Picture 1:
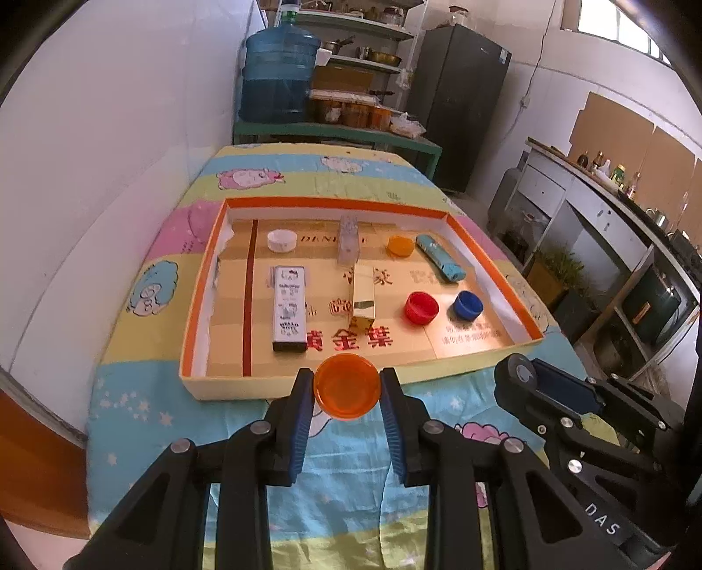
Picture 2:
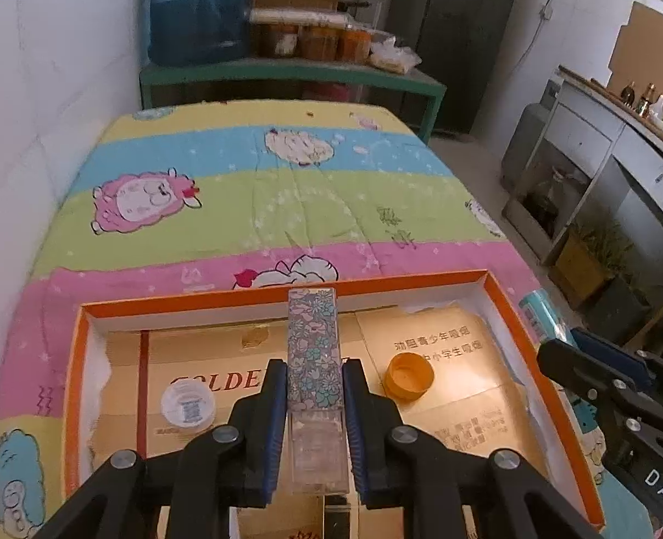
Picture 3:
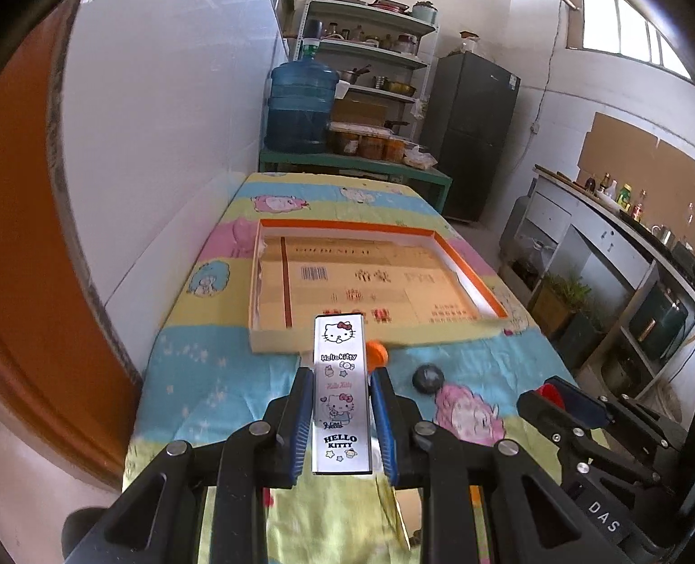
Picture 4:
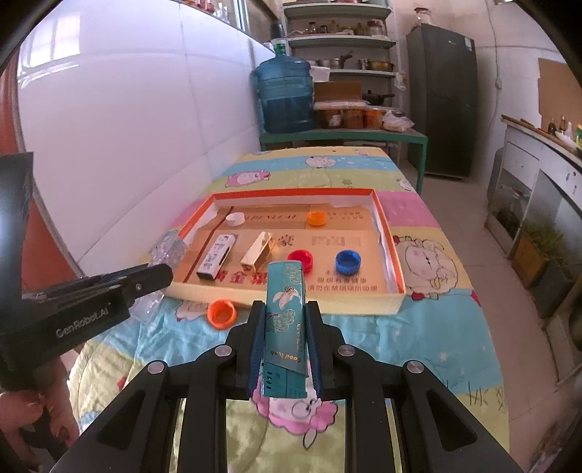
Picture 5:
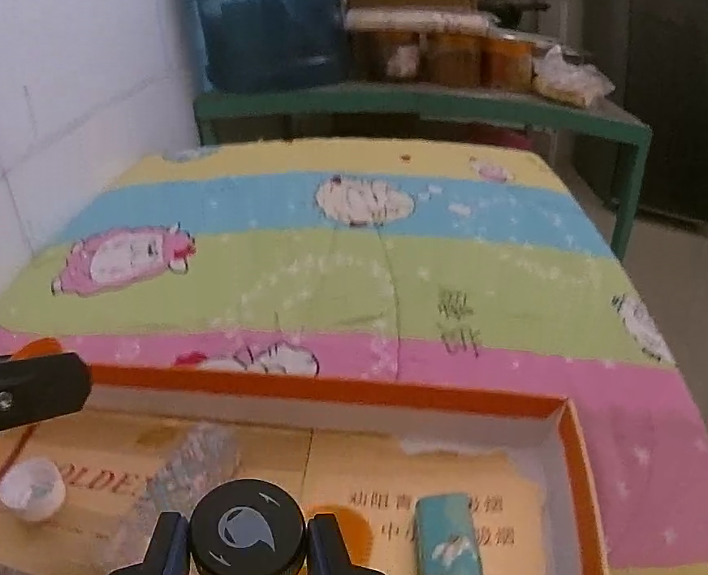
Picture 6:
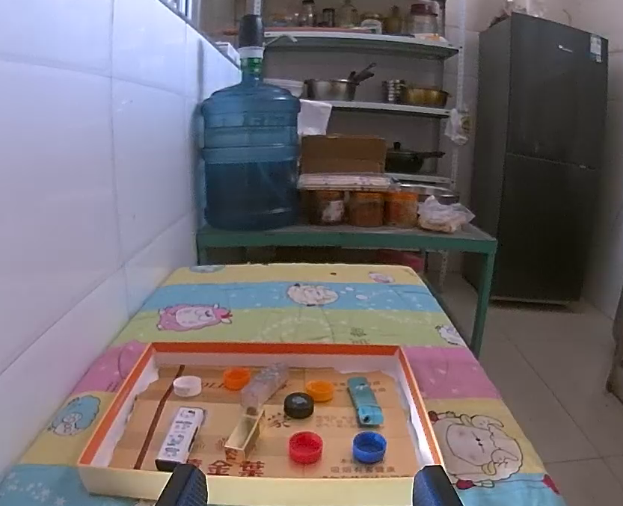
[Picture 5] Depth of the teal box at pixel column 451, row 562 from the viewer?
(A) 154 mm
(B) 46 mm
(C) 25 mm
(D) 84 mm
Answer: (A) 154 mm
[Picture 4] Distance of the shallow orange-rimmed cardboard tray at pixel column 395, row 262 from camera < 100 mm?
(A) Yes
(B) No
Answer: (B) No
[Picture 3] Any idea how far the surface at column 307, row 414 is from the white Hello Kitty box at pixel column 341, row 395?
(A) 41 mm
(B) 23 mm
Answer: (B) 23 mm
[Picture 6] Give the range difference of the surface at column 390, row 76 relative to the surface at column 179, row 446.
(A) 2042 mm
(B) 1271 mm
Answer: (A) 2042 mm
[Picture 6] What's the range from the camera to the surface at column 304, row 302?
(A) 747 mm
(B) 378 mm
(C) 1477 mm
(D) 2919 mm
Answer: (A) 747 mm
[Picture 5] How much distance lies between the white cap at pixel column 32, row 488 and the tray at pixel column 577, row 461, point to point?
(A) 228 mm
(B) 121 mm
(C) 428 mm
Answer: (A) 228 mm
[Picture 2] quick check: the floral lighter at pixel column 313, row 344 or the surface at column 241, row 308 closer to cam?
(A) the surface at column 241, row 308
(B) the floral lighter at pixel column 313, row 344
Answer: (B) the floral lighter at pixel column 313, row 344
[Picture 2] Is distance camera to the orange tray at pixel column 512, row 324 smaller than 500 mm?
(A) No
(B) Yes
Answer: (B) Yes
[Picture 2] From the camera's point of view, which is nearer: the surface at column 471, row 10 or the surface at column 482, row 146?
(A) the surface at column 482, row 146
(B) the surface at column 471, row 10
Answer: (B) the surface at column 471, row 10
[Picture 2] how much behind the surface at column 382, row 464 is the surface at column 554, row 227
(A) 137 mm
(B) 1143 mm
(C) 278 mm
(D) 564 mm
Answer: (B) 1143 mm
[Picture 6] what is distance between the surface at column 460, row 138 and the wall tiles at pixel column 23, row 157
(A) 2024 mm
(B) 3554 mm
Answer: (A) 2024 mm
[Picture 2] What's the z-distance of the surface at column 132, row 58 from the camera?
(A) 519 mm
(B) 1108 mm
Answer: (A) 519 mm
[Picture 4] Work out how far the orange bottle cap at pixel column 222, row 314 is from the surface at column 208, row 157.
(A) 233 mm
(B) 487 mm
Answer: (B) 487 mm
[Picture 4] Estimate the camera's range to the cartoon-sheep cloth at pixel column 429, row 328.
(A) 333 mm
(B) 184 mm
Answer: (B) 184 mm
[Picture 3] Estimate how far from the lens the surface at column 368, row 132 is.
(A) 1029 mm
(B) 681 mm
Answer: (A) 1029 mm
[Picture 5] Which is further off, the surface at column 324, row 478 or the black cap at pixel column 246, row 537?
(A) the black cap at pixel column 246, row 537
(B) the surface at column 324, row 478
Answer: (B) the surface at column 324, row 478
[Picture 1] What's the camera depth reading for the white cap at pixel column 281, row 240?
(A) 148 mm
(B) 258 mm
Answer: (B) 258 mm
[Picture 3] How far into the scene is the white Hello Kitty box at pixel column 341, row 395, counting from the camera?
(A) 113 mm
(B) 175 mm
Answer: (A) 113 mm
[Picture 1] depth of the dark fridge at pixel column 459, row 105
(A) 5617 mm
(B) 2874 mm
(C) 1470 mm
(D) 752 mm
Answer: (C) 1470 mm
